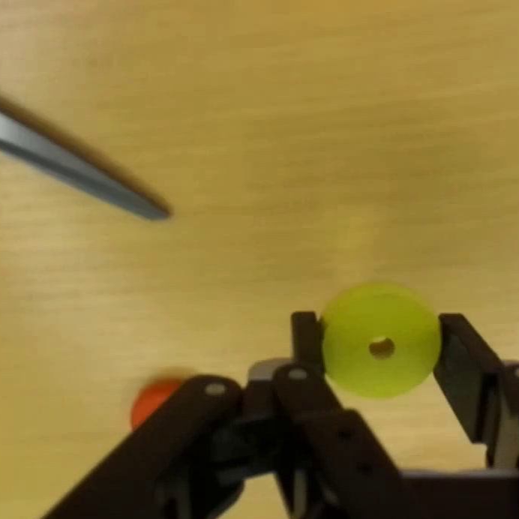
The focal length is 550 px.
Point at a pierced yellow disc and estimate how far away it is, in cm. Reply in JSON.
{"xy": [382, 327], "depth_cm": 16.6}
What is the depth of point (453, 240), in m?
0.207
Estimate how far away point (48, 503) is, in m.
0.284
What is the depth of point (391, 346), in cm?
16.9
